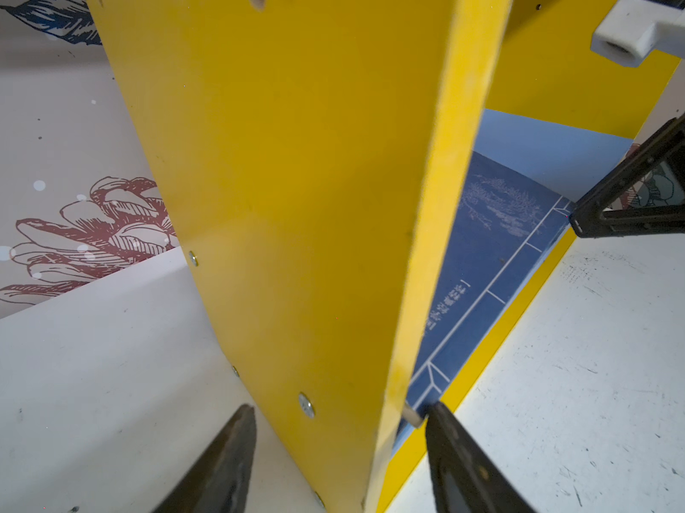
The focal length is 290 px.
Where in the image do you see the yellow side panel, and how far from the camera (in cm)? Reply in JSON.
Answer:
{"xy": [286, 178], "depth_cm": 6.5}

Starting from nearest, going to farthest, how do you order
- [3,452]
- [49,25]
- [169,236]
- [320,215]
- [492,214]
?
[320,215], [492,214], [3,452], [49,25], [169,236]

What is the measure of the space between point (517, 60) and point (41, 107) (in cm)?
60.3

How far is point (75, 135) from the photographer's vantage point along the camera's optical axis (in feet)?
1.072

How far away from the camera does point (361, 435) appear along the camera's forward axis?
9.3 cm

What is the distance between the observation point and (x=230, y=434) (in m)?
0.078

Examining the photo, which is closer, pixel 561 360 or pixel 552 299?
pixel 561 360

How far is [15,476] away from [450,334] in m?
0.341

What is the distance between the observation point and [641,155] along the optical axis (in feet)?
0.517

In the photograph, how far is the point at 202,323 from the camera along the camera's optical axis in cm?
33.4

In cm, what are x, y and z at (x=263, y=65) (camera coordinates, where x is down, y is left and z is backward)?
(-3.5, 1.5, -5.5)

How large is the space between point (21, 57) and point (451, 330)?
448 mm

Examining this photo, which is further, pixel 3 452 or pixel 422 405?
pixel 3 452

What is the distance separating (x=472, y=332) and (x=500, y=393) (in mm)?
201

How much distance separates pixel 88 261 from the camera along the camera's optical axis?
0.385 meters

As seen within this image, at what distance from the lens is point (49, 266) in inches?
14.10

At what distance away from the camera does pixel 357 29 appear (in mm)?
37

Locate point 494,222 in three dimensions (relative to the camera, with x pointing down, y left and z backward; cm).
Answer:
(-1.9, -9.1, -17.3)
